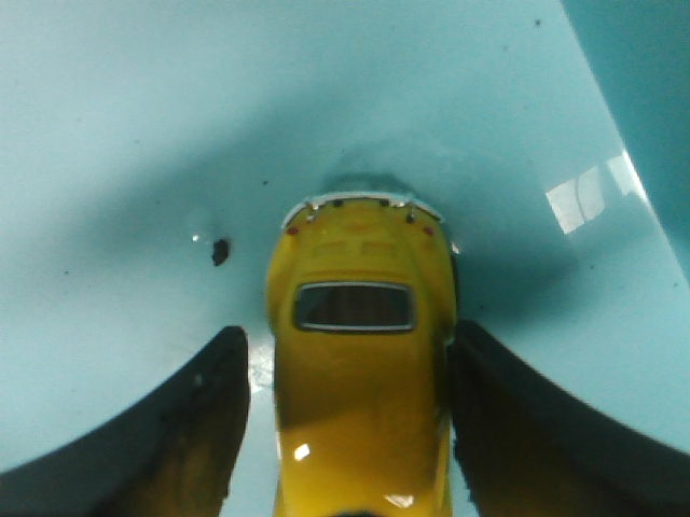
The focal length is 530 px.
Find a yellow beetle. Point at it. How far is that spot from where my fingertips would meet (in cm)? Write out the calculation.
Where the fingertips would meet: at (344, 388), depth ≈ 11.6 cm
Yellow beetle: at (360, 290), depth ≈ 10.8 cm
Forward = object depth - fingertip depth = 10.8 - 11.6 = -0.8 cm
Right of the fingertips ≈ 0.3 cm
Down from the fingertips ≈ -2.2 cm
Total distance = √(forward² + right² + down²) = √((-0.8)² + 0.3² + (-2.2)²) = 2.4 cm
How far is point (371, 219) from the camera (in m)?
0.119
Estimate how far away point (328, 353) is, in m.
0.105
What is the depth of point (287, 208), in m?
0.138
